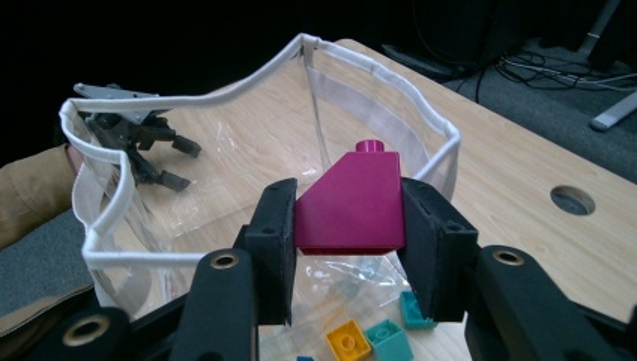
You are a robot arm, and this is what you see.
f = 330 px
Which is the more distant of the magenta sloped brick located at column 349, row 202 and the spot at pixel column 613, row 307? The spot at pixel column 613, row 307, I'd say.
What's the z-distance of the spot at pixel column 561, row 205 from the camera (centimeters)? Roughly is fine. Somewhere near 42 cm.
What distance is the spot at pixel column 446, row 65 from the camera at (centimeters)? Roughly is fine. Depth: 174 cm.
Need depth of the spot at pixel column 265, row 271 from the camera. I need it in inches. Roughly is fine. The spot at pixel column 265, row 271 sits about 3 in away.
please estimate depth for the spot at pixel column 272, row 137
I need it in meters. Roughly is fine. Around 0.53 m.
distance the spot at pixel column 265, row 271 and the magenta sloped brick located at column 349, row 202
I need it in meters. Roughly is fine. About 0.04 m.
